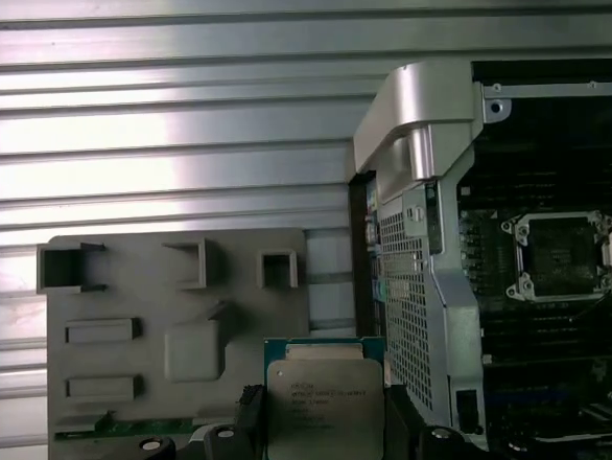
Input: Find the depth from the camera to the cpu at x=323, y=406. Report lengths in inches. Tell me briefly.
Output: 5.8 inches, roughly.
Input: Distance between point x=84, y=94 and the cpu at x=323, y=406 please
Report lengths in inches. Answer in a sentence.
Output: My estimate is 13.6 inches.
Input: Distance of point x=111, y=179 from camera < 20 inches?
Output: Yes
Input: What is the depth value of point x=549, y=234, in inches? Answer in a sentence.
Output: It's roughly 14.0 inches from the lens.
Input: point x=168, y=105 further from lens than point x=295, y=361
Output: Yes
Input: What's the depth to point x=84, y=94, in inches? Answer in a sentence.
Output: It's about 14.3 inches away.
